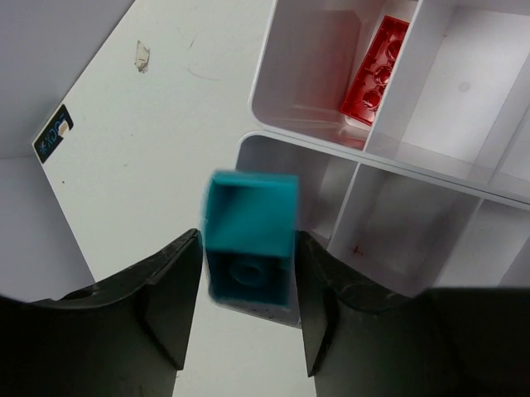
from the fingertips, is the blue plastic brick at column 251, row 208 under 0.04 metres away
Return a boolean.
True
